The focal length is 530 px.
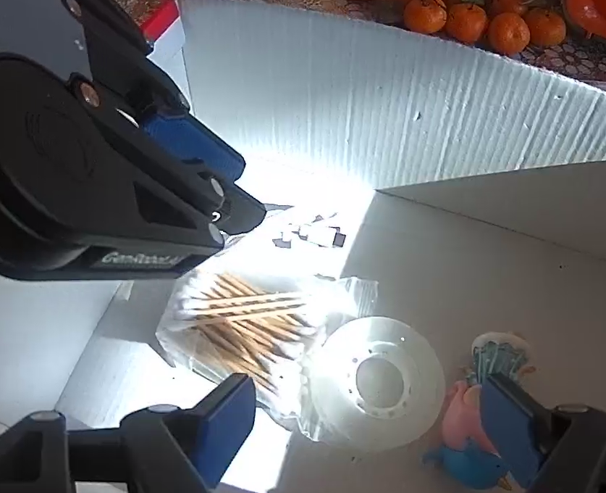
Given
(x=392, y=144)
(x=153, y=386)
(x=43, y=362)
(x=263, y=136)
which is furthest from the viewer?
(x=263, y=136)

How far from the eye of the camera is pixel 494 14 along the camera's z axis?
1.273ft

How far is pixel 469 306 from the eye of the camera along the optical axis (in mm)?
265

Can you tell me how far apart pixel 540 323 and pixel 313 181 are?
149 millimetres

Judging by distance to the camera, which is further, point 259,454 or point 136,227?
point 259,454

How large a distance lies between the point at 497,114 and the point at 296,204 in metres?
0.12

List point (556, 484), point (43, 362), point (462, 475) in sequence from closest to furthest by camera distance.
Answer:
point (556, 484), point (462, 475), point (43, 362)

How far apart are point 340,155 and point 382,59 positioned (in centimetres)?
7.1

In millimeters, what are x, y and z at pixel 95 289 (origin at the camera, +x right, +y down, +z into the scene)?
(-103, 21, 253)

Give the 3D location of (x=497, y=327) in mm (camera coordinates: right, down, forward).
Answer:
(97, 41, 258)

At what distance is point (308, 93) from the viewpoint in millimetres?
265

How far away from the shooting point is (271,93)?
274 millimetres

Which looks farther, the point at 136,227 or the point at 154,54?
the point at 154,54

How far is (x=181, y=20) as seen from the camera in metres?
0.25

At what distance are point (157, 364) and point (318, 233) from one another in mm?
109

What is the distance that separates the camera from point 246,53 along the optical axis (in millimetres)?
257

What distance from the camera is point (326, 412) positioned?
221 millimetres

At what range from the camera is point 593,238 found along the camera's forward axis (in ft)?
0.87

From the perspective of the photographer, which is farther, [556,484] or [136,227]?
[136,227]

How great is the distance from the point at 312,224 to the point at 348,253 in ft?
0.09

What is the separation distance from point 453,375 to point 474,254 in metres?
0.07

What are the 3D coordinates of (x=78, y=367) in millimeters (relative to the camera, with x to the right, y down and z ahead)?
(-115, 60, 252)

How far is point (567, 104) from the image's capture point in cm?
21.0
